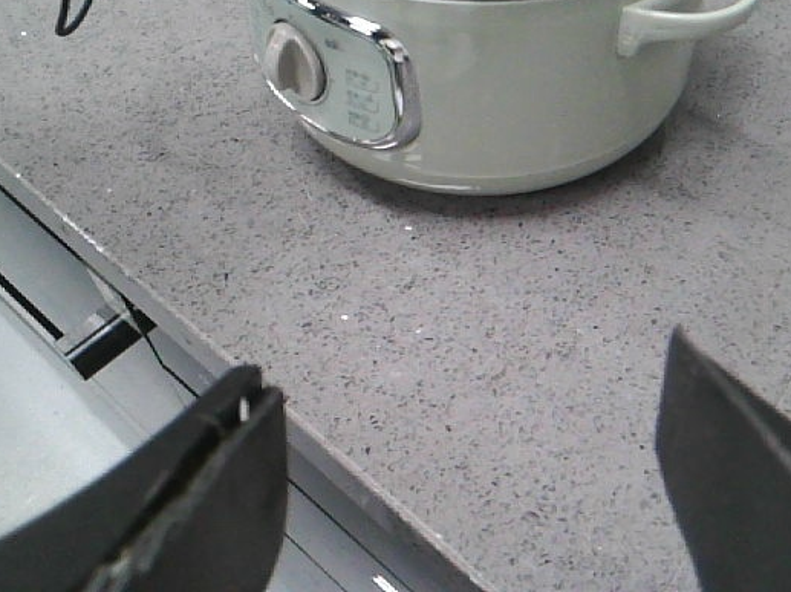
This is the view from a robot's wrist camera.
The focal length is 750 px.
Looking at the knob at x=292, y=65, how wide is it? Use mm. About 36 millimetres.
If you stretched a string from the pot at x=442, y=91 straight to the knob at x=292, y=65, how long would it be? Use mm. 75 millimetres or so.
